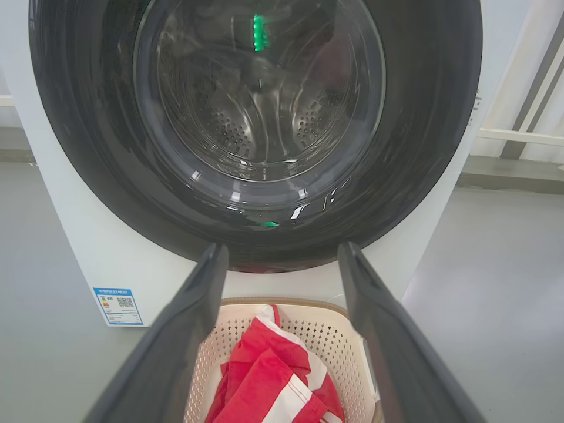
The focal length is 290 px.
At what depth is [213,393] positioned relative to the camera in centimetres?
48.5

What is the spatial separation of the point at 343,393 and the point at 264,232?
1.109 feet

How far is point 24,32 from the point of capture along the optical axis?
312 mm

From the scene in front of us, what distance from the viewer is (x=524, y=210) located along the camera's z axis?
1245 millimetres

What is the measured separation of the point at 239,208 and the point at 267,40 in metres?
0.23

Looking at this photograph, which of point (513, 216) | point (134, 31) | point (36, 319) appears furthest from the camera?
point (513, 216)

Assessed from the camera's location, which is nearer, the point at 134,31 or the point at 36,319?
the point at 134,31

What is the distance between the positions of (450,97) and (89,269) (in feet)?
2.00

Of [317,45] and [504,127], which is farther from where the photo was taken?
[504,127]

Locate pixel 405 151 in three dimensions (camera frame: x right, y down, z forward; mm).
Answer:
(159, -77, 368)

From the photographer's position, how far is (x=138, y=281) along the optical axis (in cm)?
51.6

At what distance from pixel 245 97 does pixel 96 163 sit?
21.2 centimetres

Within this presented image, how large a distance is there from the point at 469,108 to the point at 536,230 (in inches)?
44.63

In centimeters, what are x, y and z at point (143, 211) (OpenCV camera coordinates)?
(-19.4, 0.1, 39.7)

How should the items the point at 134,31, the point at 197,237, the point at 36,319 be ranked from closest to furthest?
the point at 134,31
the point at 197,237
the point at 36,319

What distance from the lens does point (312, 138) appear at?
420 millimetres

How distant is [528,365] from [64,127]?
3.180 feet

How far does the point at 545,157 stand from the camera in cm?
151.4

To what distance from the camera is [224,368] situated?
1.721 ft

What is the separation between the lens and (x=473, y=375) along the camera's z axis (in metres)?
0.57

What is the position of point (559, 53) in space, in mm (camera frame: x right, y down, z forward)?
(1217, -699, 1205)

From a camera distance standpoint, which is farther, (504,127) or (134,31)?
(504,127)

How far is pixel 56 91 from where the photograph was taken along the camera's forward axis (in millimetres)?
312
